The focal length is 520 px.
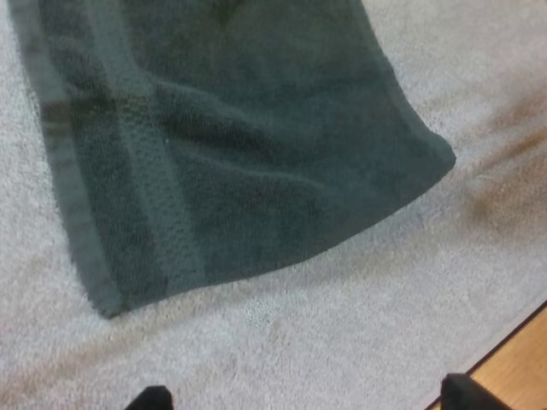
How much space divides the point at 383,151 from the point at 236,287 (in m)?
0.163

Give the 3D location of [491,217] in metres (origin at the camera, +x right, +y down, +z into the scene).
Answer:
(0.171, 0.003, 0.435)

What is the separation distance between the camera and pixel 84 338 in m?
0.288

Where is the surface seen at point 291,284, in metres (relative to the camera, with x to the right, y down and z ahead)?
(0.005, 0.047, 0.347)

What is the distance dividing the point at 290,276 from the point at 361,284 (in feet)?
0.181

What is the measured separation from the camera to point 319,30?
16.45 inches

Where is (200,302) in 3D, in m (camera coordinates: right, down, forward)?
(-0.052, 0.055, 0.319)

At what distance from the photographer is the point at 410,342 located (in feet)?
1.214

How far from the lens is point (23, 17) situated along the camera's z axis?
0.327 meters

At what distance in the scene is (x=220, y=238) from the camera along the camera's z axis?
0.334 metres

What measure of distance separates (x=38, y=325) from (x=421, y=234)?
0.270 meters

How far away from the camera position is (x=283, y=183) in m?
0.364

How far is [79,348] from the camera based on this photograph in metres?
0.285

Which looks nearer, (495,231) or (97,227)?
(97,227)

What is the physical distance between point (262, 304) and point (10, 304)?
0.143 meters

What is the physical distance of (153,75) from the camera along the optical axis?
349 mm

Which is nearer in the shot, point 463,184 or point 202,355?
point 202,355

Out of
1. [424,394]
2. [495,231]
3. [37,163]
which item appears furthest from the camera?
[495,231]

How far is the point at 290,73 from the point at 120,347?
0.749 ft

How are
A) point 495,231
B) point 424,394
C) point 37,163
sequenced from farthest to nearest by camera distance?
point 495,231 → point 424,394 → point 37,163

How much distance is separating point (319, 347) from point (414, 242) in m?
0.115

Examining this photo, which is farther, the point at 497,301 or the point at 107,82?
the point at 497,301

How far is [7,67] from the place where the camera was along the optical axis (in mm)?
314
